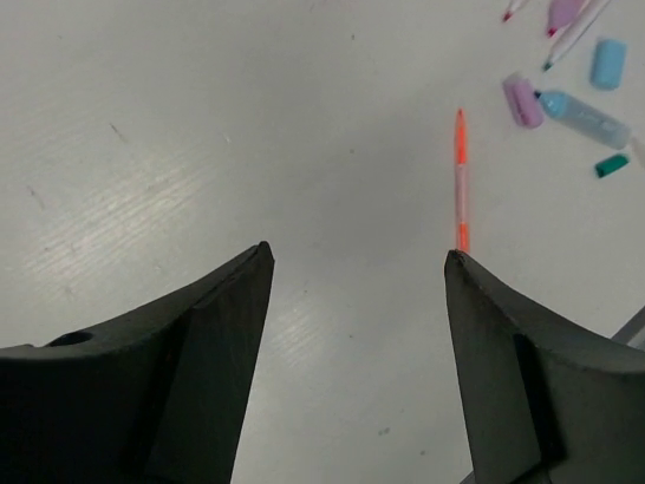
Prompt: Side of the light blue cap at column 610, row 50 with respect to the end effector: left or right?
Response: right

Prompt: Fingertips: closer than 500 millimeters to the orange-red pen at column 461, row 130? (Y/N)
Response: Y

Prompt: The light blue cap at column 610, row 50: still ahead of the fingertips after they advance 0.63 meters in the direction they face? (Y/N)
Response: N

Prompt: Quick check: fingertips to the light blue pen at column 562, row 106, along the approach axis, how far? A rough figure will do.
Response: 0.24 meters

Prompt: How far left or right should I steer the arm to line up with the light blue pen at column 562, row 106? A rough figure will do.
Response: right 0.16 meters

